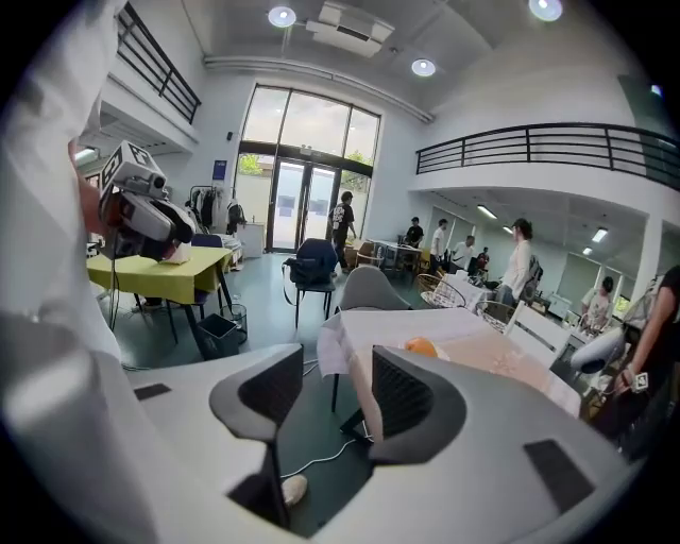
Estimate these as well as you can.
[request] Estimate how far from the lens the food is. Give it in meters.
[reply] Seen from the camera, the food lies at a depth of 0.34 m.
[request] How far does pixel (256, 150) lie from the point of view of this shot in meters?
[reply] The distance from the camera to pixel (256, 150) is 3.06 m.
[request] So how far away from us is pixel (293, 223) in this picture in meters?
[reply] Relative to the camera, pixel (293, 223) sits at a depth of 3.99 m.
